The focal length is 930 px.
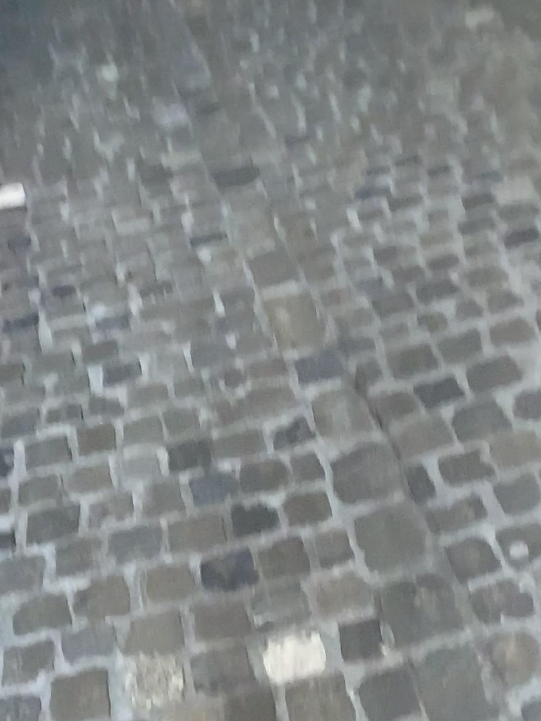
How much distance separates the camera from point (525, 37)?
119 inches

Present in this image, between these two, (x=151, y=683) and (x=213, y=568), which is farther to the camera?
(x=213, y=568)

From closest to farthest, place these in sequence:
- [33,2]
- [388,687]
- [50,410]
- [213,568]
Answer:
[388,687]
[213,568]
[50,410]
[33,2]

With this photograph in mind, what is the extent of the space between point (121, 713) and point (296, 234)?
1.35m

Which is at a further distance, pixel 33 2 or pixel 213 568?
pixel 33 2

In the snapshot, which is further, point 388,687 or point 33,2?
point 33,2

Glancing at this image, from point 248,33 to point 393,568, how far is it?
268 cm

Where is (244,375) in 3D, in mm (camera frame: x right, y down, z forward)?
(-56, 32, 1973)

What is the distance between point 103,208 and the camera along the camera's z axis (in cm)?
271

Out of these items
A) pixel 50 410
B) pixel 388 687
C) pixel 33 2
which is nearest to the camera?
pixel 388 687

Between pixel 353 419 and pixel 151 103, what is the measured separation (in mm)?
1882

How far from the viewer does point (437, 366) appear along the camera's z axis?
1874 millimetres

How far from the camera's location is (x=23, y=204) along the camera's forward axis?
2823 millimetres

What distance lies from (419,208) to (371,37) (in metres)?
1.23

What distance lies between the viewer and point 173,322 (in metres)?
2.18

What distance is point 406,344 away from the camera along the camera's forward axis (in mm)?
1951

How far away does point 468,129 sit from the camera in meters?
2.62

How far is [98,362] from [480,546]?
38.7 inches

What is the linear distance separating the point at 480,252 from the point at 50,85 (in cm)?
211

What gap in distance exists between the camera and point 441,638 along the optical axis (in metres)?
1.39

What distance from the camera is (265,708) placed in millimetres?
1342

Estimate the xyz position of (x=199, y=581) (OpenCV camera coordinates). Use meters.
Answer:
(-0.12, 0.37, 1.55)

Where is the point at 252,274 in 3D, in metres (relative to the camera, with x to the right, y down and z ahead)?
(-0.04, -0.21, 2.29)
